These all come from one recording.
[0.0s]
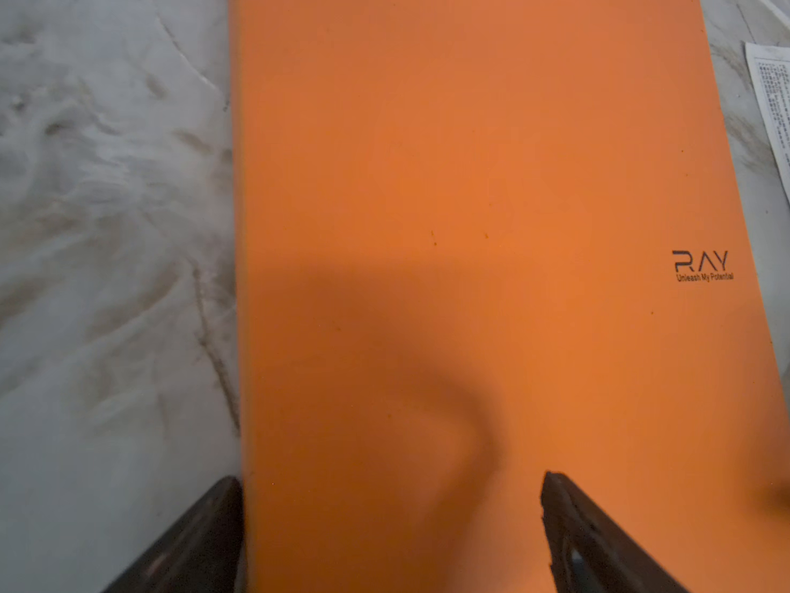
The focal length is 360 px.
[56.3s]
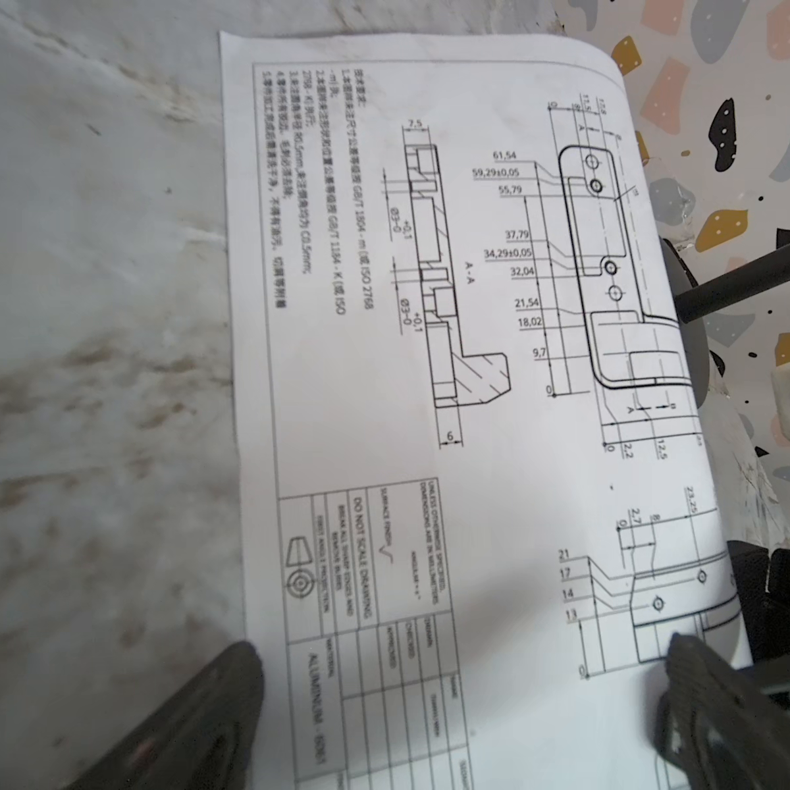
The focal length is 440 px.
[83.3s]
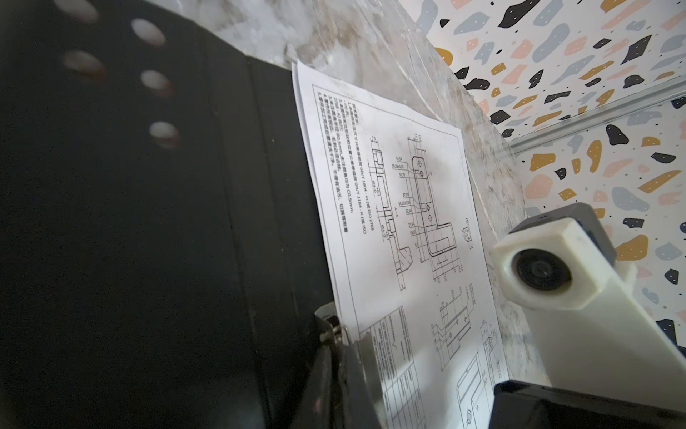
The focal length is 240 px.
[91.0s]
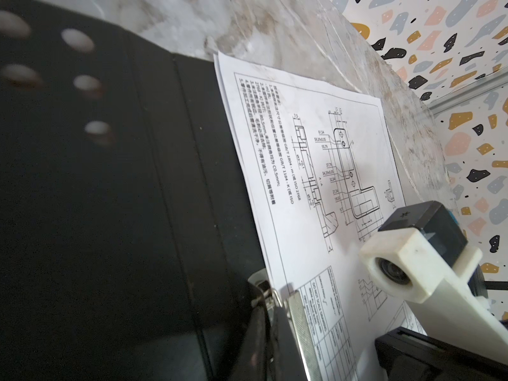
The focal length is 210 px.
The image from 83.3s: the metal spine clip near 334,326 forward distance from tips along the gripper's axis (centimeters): 1
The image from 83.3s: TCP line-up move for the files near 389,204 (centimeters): right: 3 and up: 3
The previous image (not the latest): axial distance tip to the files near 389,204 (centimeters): 8
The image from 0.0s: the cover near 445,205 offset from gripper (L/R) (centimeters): right: 2
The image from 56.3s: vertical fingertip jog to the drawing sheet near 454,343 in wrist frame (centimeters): up: 5
